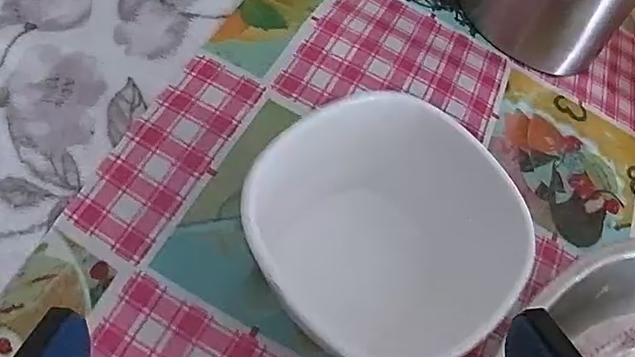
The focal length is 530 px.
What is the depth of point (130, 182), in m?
0.260
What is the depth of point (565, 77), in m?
0.353
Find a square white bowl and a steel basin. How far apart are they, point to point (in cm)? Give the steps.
Square white bowl: pixel (387, 233), depth: about 25.9 cm
Steel basin: pixel (627, 280), depth: about 21.3 cm
Difference in the image plane: about 11.4 cm
Depth difference = 25.9 - 21.3 = 4.6 cm
Straight-line distance = sqrt(difference in the image plane^2 + depth difference^2) = sqrt(11.4^2 + 4.6^2) = 12.3 cm
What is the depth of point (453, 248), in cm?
24.0
